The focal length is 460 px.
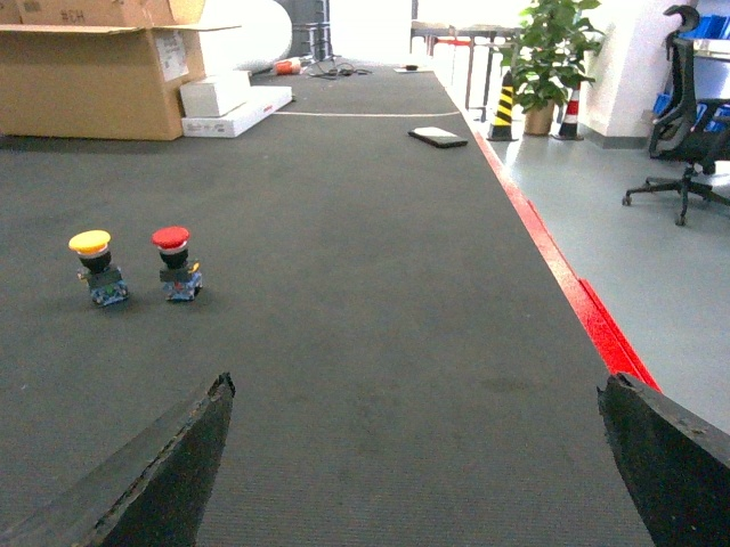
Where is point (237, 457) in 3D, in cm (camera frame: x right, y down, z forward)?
(-10.0, 12.9, 33.7)

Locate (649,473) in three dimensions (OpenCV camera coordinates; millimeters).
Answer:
(52, 36, 86)

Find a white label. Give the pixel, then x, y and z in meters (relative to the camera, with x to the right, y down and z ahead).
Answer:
[173,54], at (-0.479, -0.550, 1.093)

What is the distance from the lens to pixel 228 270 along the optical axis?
57.5 cm

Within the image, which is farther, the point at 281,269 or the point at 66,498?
the point at 281,269

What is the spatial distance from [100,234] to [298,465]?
33.6cm

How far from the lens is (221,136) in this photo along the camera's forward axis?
1.154 meters

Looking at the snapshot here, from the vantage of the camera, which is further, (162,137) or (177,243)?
(162,137)

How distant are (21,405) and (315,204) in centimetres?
50.5

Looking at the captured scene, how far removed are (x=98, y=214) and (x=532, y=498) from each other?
2.433ft

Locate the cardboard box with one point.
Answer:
[98,68]

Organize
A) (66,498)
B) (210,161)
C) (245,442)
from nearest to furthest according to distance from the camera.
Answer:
1. (66,498)
2. (245,442)
3. (210,161)

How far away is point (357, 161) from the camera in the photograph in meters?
0.990

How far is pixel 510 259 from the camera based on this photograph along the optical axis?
61.5 centimetres

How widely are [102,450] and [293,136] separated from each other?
3.185ft

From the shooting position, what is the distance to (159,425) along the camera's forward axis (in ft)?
0.265

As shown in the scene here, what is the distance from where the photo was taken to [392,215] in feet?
2.425

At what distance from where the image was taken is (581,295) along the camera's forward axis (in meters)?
0.538

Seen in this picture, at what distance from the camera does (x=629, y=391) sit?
8.9cm
